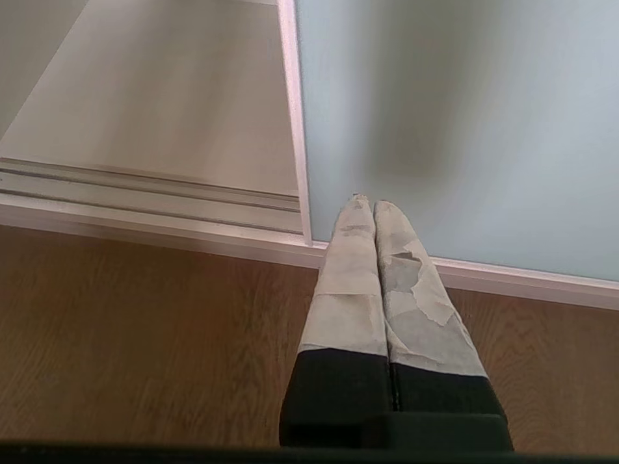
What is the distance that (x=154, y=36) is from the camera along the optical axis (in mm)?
938

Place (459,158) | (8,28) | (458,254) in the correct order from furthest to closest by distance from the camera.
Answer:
(8,28) → (458,254) → (459,158)

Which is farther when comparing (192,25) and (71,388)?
(192,25)

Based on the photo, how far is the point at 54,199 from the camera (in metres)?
0.78

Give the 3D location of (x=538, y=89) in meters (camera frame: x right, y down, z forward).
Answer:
(0.194, -0.121, 0.343)

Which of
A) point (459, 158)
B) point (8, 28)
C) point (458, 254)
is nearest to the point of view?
point (459, 158)

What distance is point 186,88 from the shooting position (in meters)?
0.87

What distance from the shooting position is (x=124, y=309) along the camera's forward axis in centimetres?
76.1

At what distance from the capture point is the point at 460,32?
12.24 inches

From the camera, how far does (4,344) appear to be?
2.412 feet

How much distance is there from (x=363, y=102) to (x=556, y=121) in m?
0.18

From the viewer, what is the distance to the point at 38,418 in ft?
2.25

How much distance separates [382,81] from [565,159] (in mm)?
210

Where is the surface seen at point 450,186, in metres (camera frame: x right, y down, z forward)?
(0.168, -0.055, 0.492)

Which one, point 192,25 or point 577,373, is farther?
point 192,25

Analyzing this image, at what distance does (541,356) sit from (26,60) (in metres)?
1.12

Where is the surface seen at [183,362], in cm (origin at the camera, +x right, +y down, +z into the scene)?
(-21.3, 22.1, 71.9)

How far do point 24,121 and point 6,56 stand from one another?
0.391 ft

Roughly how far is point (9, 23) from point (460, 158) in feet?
2.84

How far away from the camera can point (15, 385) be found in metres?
0.71

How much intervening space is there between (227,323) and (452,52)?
0.58 meters

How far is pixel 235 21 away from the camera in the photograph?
0.95 metres
